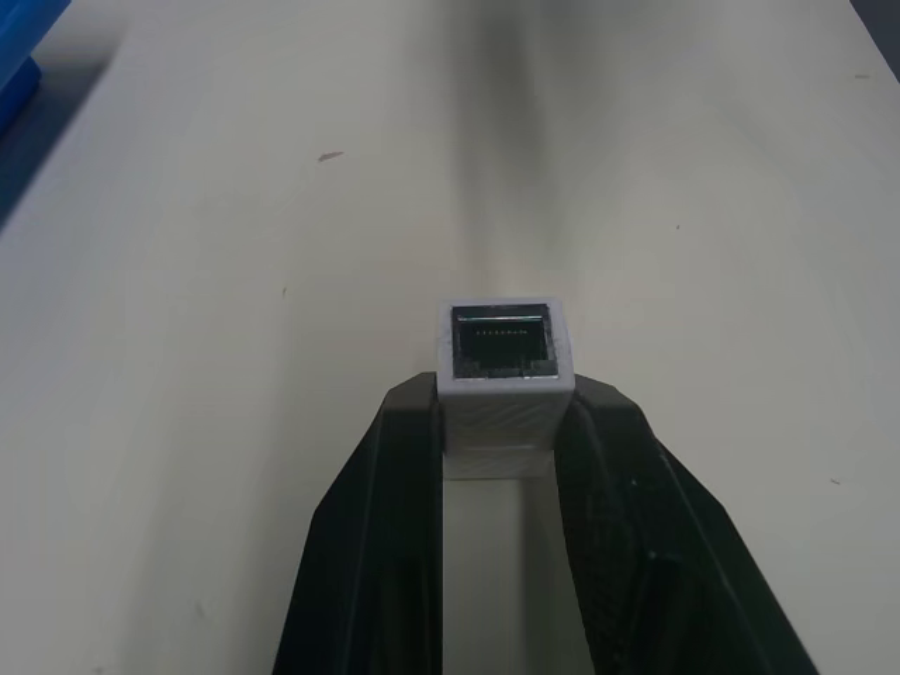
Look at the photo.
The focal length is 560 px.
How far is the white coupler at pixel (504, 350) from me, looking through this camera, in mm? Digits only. 84
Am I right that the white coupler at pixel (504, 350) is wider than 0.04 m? no
